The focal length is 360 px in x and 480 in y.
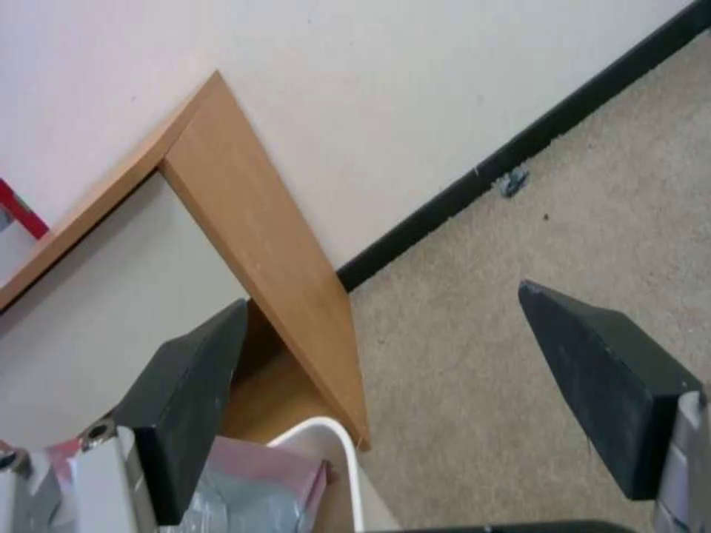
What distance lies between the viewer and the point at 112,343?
449 millimetres

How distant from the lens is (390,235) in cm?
84.3

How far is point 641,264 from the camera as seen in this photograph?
1.763 feet

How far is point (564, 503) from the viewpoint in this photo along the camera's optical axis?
41.3cm

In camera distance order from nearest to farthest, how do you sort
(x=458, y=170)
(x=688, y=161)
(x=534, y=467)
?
(x=534, y=467), (x=688, y=161), (x=458, y=170)

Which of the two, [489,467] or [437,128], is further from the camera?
[437,128]

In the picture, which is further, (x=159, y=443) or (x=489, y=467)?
(x=489, y=467)

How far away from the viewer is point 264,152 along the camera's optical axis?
26.98 inches

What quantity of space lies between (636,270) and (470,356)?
10.30 inches

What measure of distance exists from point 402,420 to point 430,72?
1.624 ft

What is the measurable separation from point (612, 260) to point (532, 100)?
0.34m

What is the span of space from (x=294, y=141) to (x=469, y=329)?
0.43 metres

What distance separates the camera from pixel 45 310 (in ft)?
1.35

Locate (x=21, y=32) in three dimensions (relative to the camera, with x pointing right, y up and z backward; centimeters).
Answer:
(-52.7, 27.7, -56.1)

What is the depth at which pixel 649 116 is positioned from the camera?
2.292 ft

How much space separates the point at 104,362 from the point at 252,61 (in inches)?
17.03

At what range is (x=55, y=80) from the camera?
596mm

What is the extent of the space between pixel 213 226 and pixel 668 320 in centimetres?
58.5

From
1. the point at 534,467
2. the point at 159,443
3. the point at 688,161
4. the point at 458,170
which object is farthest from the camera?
the point at 458,170

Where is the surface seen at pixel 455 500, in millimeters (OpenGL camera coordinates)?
(130, -232, -478)

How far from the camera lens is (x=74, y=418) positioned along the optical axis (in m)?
0.49

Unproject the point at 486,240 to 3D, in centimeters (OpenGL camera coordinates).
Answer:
(26.5, 4.3, -73.6)
